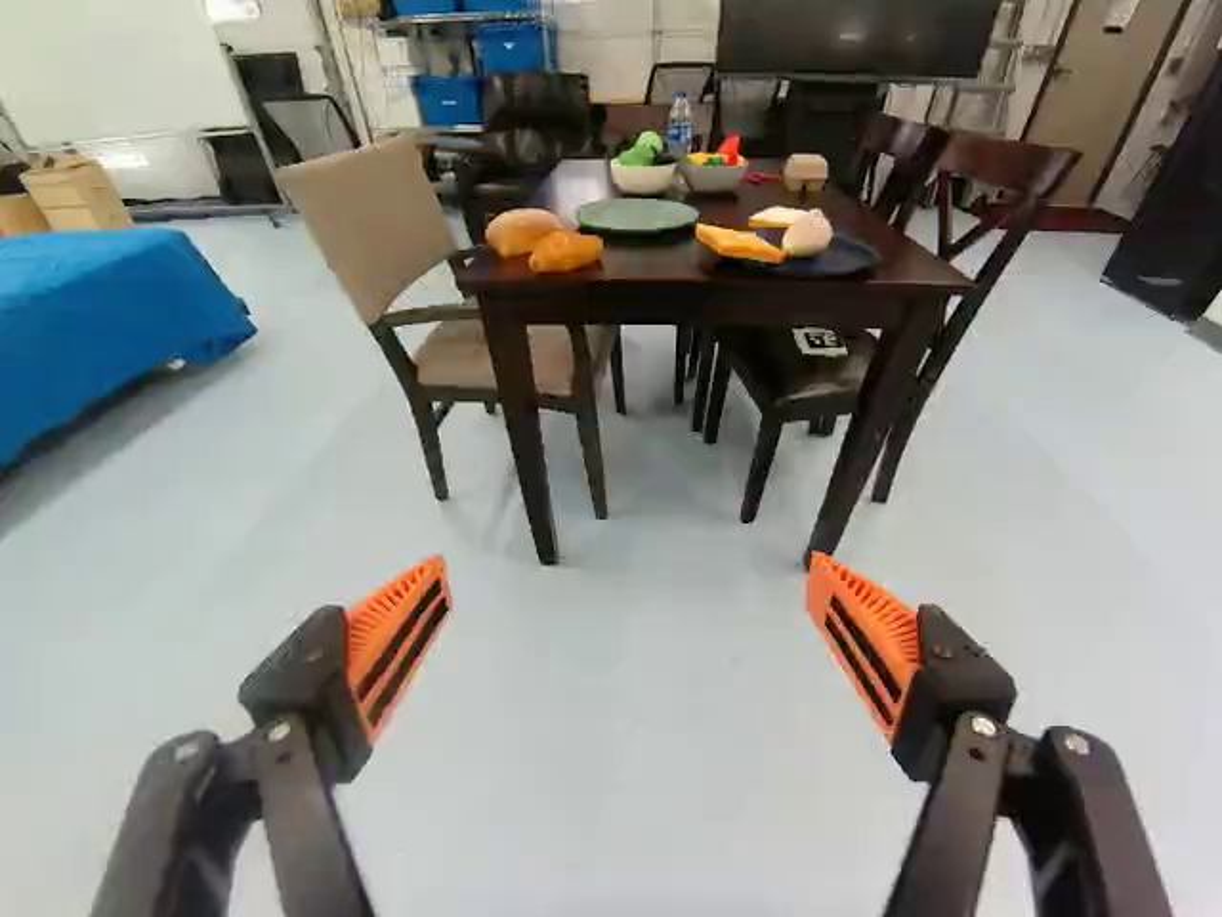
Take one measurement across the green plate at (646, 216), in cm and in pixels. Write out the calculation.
Real size ≈ 24.1 cm
Edges: (577, 216), (697, 216)
Size in the image = 697 - 577 = 120 px
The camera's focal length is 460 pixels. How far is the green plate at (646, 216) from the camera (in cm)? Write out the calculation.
Depth = focal length × real size / size in the image = 460 × 24.1 / 120 = 92.4 cm
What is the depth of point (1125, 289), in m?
2.621
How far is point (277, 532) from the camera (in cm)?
127.9
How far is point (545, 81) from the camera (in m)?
2.830
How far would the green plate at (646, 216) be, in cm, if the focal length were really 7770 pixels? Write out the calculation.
Depth = focal length × real size / size in the image = 7770 × 24.1 / 120 = 1560.5 cm
